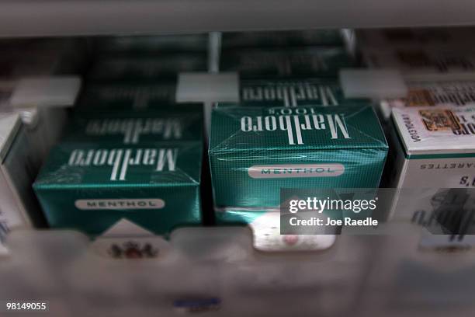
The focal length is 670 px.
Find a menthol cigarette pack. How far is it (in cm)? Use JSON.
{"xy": [291, 151], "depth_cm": 20.6}
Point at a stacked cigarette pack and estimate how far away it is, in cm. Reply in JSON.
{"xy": [126, 172], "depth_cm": 21.7}
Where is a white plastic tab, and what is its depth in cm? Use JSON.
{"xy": [46, 92], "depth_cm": 23.7}
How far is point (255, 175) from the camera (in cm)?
21.0
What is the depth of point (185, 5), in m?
0.189
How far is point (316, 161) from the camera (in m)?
0.207
